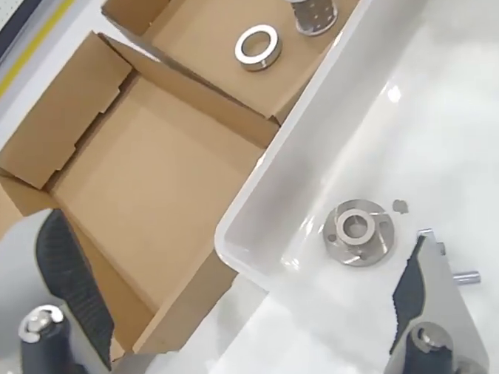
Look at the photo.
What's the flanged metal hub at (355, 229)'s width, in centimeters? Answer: 5.6 centimeters
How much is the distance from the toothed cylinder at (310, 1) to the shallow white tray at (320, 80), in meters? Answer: 0.142 meters
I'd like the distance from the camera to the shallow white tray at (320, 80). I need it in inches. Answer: 9.8 inches
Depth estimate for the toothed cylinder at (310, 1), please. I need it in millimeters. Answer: 335 millimeters
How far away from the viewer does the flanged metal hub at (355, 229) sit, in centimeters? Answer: 28.8 centimeters
